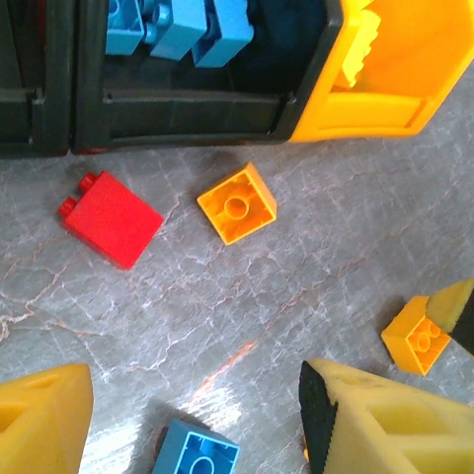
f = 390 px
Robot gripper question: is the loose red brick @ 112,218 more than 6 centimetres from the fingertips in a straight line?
Yes.
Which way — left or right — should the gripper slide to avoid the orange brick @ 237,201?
Left.
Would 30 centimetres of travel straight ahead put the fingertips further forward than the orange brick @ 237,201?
Yes.
